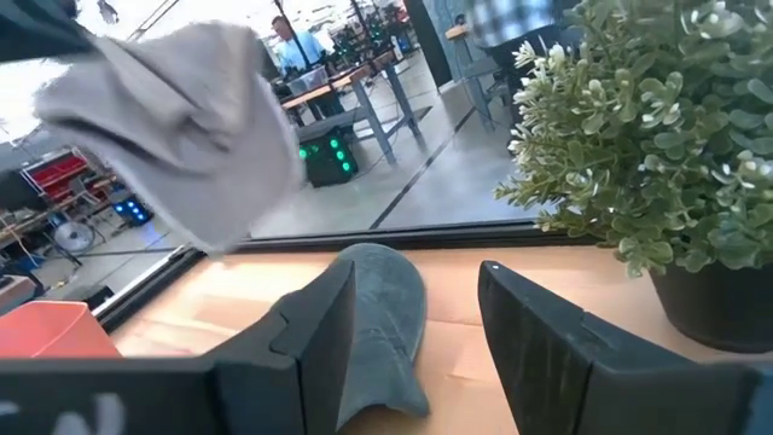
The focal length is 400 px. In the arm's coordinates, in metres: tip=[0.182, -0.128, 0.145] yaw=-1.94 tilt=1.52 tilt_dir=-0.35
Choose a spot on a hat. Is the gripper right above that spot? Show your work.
Hat: at (390, 295)
Where the gripper would land: below the image
Error right in the image ≈ -0.067 m
Error up in the image ≈ 0.194 m
Image right, in the arm's axes = (cos(yaw), sin(yaw)) = (cos(-1.94), sin(-1.94)) = (-0.361, -0.933)
Image up, in the arm's axes = (-sin(yaw), cos(yaw)) = (0.933, -0.361)
Move = error right · image right + error up · image up = -0.067 · (-0.361, -0.933) + 0.194 · (0.933, -0.361) = (0.205, -0.008) m
New position = tip + move = (0.182, -0.128) + (0.205, -0.008) = (0.387, -0.136) m
Distance to move = √(0.205² + (-0.008)²) = 0.205 m
Lined up (within 0.02 m)? 0.205 ≥ 0.02, so no
